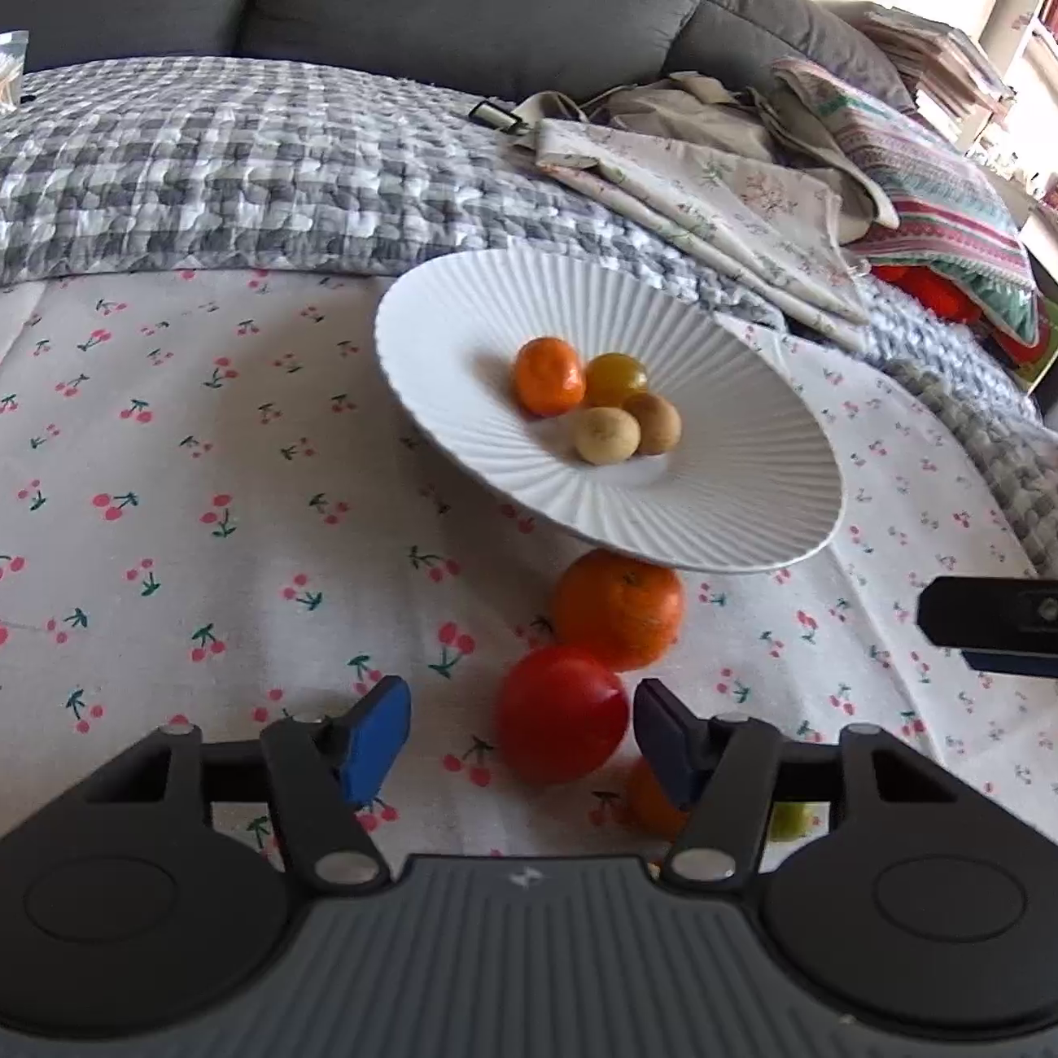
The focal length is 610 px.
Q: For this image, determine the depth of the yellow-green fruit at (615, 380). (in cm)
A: Around 26.9 cm.
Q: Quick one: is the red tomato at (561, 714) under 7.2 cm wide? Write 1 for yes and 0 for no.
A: 1
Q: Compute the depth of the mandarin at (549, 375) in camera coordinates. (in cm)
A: Estimated at 24.5 cm.
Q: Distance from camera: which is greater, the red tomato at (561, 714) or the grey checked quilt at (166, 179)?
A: The grey checked quilt is more distant.
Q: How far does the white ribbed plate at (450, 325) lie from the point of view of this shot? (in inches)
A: It's 10.0 in away.
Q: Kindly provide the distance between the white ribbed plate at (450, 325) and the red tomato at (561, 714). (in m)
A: Estimated: 0.179 m.
